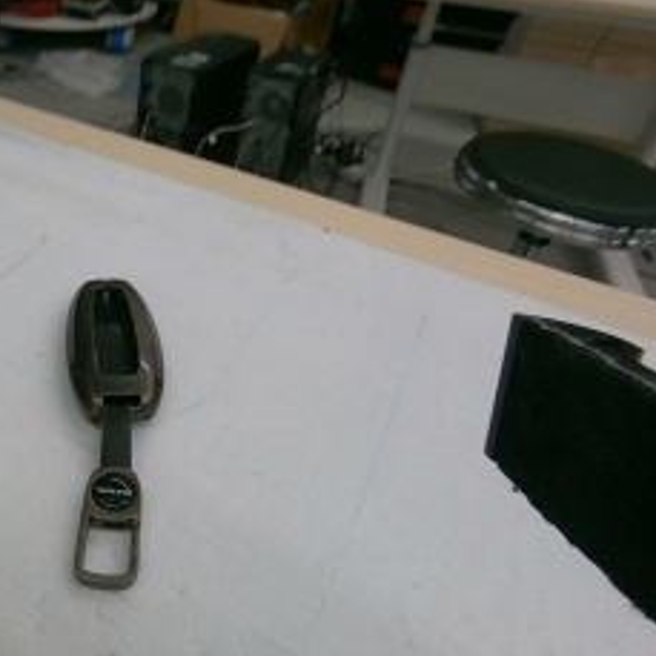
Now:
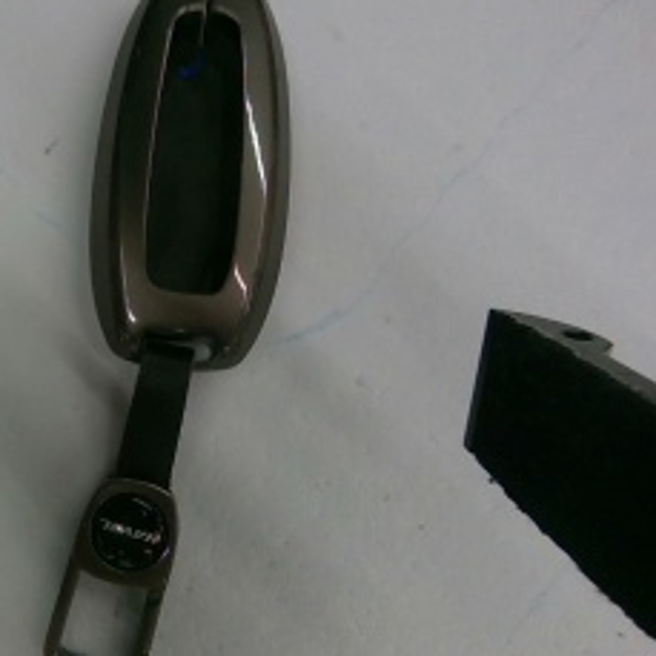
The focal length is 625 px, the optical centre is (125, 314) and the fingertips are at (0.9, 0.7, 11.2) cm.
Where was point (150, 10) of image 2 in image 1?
[81, 290]
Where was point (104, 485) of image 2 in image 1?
[94, 474]
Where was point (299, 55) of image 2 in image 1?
[154, 306]
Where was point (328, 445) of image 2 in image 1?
[215, 455]
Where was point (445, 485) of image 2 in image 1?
[287, 464]
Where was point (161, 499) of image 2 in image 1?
[128, 474]
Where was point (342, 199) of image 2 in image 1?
[190, 355]
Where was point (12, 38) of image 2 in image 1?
[16, 316]
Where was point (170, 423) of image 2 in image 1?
[125, 436]
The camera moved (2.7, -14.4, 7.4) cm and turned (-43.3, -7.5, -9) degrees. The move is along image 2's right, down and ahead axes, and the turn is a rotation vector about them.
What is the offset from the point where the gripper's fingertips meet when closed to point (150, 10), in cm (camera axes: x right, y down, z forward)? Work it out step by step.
Match in image 1: (81, 290)
Lens distortion: small
Corrected for the turn = (81, 290) rotated by (43.3, 7.5, 9) degrees = (222, -323)
Parallax in y = -323 - 10 = -333 px
Pixels from centre = -323 - 314 = -637 px
Depth = (focal length × move down - pixels from centre × move ahead) / parallax = (625 × (-14.4) - (-637) × 7.4) / (-333) = (-9000 - (-4713.8)) / (-333) = -4286.2 / (-333) = 12.9 cm
Right of the camera = (x - centre x) × depth / focal length = (150 - 125) × 12.9 / 625 = 0.5 cm
Down from the camera = (y - centre y) × depth / focal length = (10 - 314) × 12.9 / 625 = -6.3 cm
From the fingertips = (right, down, depth) - fingertips = (0.5, -6.3, 12.9) - (0.9, 0.7, 11.2) = (-0.4, -7.0, 1.7) cm
Between the fingers? no
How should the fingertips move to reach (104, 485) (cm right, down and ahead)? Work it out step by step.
Match in image 1: (94, 474)
Lens distortion: small
Corrected for the turn = (94, 474) rotated by (43.3, 7.5, 9) degrees = (195, -31)
Parallax in y = -31 - 485 = -516 px
Pixels from centre = -31 - 314 = -345 px
Depth = (focal length × move down - pixels from centre × move ahead) / parallax = (625 × (-14.4) - (-345) × 7.4) / (-516) = (-9000 - (-2553)) / (-516) = -6447 / (-516) = 12.5 cm
Right of the camera = (x - centre x) × depth / focal length = (104 - 125) × 12.5 / 625 = -0.4 cm
Down from the camera = (y - centre y) × depth / focal length = (485 - 314) × 12.5 / 625 = 3.4 cm
From the fingertips = (right, down, depth) - fingertips = (-0.4, 3.4, 12.5) - (0.9, 0.7, 11.2) = (-1.3, 2.7, 1.3) cm
Between the fingers? no
